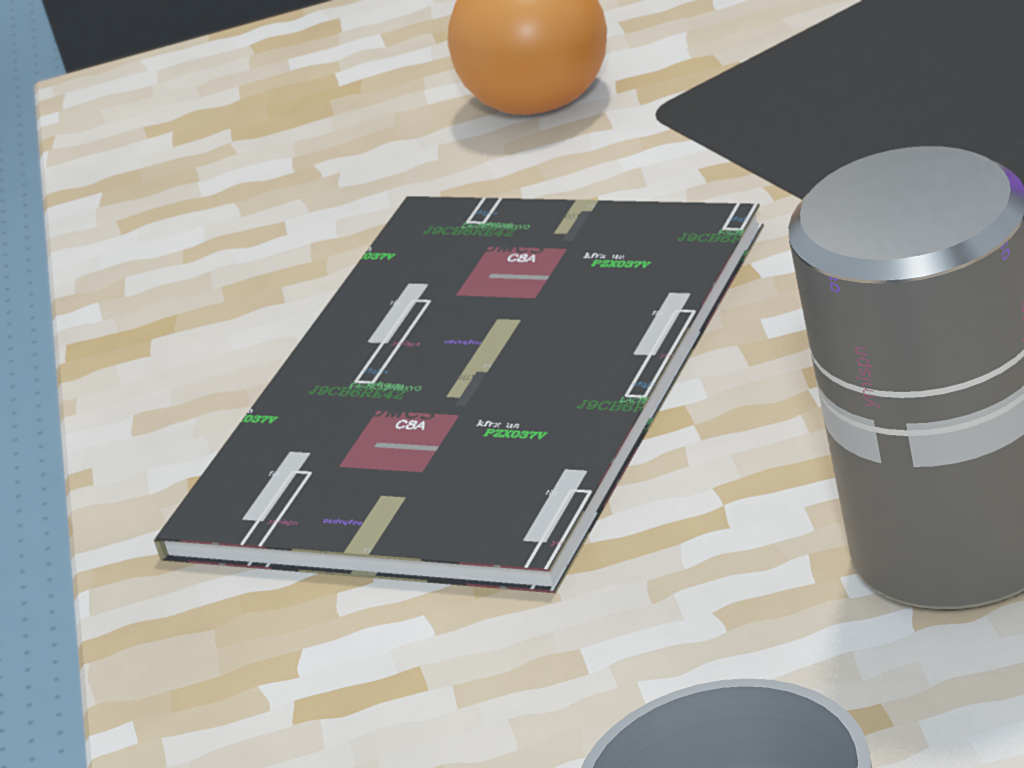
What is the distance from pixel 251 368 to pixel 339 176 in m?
0.129

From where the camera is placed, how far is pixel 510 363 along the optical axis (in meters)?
1.007

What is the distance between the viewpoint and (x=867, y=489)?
849 mm

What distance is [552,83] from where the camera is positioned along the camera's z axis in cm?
114.0

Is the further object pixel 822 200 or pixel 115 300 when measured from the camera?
pixel 115 300

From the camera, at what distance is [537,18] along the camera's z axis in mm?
1130

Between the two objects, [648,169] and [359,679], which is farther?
[648,169]

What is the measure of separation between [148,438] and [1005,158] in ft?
1.046

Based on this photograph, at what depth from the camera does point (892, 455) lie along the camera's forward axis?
2.737 feet

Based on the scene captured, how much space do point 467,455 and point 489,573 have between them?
5.8 centimetres

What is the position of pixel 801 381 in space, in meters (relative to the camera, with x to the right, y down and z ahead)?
(0.095, -0.001, 0.979)

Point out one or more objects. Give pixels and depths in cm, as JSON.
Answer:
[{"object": "can", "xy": [921, 368], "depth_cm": 81.4}]

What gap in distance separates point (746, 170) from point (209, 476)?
241 millimetres

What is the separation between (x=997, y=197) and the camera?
2.670 ft

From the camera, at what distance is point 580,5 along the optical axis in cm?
113.9

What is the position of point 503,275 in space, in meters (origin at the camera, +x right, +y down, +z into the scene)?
(-0.003, -0.038, 1.055)

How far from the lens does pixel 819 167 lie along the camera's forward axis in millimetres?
1087

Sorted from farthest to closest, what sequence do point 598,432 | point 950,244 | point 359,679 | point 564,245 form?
point 564,245 → point 598,432 → point 359,679 → point 950,244
